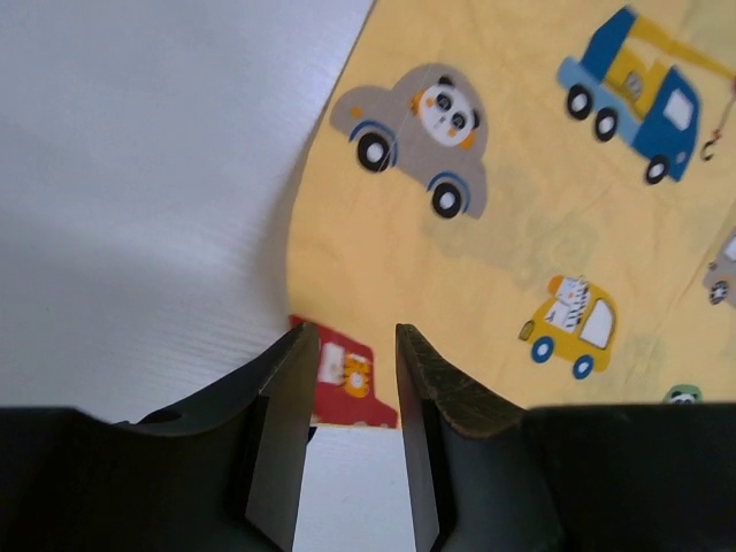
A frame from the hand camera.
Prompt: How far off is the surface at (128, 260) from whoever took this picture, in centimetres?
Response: 17.8cm

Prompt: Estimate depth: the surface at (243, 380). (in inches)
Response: 3.7in

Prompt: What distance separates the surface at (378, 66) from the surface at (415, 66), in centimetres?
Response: 1.8cm

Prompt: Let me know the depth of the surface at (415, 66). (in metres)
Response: 0.199m

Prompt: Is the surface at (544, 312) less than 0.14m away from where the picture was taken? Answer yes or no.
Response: No

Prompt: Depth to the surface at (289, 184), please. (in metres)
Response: 0.193m

